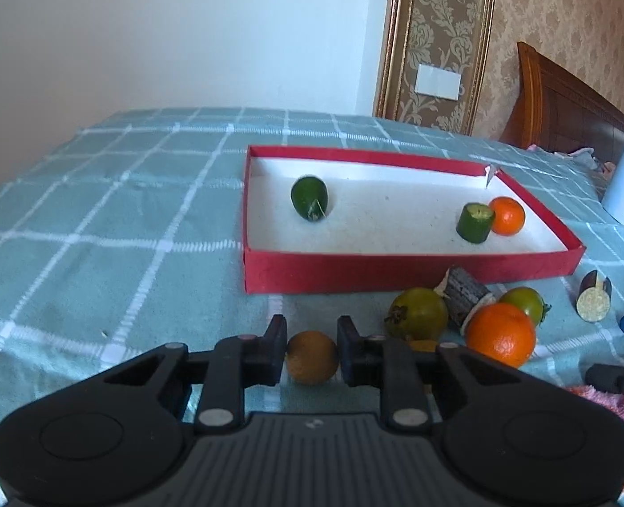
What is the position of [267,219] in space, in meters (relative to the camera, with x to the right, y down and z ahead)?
(-0.037, -0.028, 0.271)

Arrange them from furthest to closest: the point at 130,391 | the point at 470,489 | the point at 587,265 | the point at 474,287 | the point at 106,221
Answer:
1. the point at 587,265
2. the point at 106,221
3. the point at 474,287
4. the point at 130,391
5. the point at 470,489

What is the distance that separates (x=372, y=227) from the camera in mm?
279

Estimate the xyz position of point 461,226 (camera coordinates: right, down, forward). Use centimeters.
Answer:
(13.7, -2.4, 28.2)

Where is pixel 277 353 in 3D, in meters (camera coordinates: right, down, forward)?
(-0.012, 0.034, 0.108)

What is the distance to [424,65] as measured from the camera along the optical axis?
0.79m

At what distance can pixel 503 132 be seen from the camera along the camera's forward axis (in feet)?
3.58

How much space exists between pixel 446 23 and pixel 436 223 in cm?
81.5

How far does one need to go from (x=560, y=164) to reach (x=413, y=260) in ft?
2.54

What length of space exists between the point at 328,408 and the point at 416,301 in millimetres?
72

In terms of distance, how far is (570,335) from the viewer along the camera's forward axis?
191 millimetres

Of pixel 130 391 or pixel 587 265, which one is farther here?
pixel 587 265

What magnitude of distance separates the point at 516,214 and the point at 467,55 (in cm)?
82.9

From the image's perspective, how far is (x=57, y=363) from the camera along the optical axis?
13.4cm

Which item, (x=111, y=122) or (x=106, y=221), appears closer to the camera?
(x=106, y=221)

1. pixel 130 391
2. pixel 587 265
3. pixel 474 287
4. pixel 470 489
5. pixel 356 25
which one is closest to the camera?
pixel 470 489

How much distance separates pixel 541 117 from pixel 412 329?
1.25 meters

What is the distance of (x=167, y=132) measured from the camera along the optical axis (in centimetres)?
45.4

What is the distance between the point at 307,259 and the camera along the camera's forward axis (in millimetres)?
187

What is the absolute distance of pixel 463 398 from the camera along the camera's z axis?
0.07 metres

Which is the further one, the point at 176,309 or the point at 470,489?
the point at 176,309

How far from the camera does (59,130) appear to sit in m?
0.64
